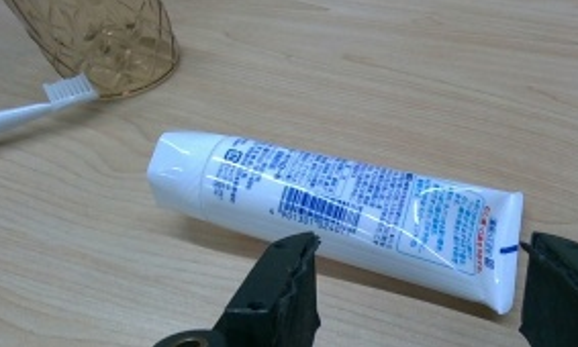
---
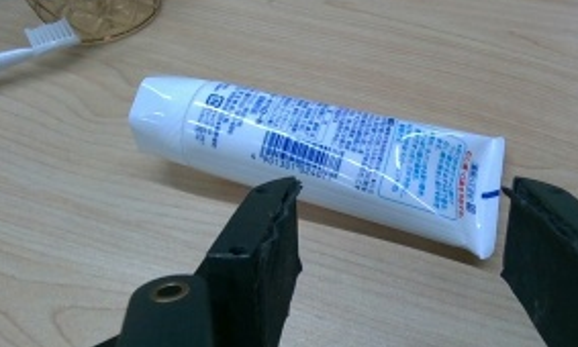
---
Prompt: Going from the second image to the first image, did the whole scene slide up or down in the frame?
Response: down

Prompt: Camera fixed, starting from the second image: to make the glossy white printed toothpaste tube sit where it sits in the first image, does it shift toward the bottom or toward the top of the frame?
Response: toward the bottom

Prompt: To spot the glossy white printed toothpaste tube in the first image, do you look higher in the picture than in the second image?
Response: no

